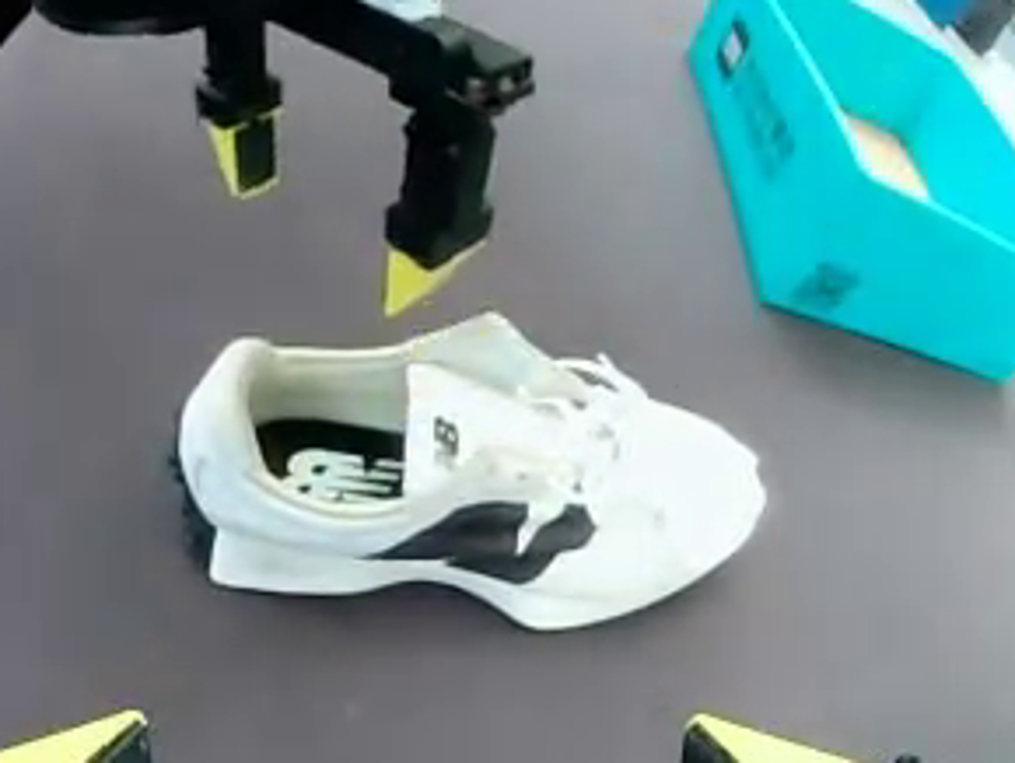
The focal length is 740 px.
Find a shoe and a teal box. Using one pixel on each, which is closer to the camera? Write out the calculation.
Shoe: at (456, 481), depth ~ 27.6 cm
Teal box: at (876, 180), depth ~ 37.3 cm
Compare the depths: 27.6 < 37.3
Closer to the camera: shoe
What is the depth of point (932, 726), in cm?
36.6
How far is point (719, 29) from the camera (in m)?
0.576
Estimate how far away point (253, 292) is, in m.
0.419
